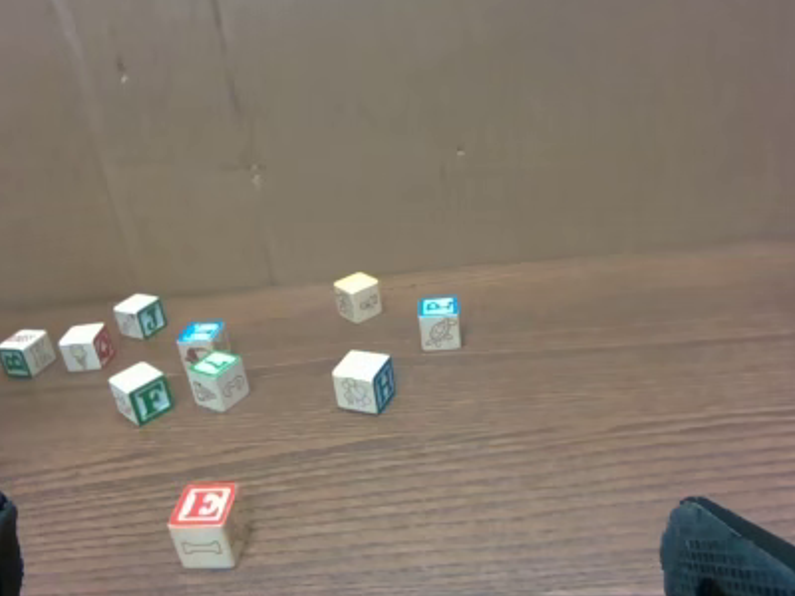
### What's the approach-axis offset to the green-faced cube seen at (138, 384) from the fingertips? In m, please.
approximately 0.315 m

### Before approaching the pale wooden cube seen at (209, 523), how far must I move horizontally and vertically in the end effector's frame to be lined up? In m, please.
0.075 m left, then 0.170 m down

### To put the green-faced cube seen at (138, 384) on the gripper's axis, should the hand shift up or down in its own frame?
down

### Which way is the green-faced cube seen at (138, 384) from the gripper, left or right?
left

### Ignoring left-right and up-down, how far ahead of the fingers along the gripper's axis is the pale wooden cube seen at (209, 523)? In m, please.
approximately 0.174 m

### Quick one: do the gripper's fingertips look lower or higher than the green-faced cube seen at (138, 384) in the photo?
lower

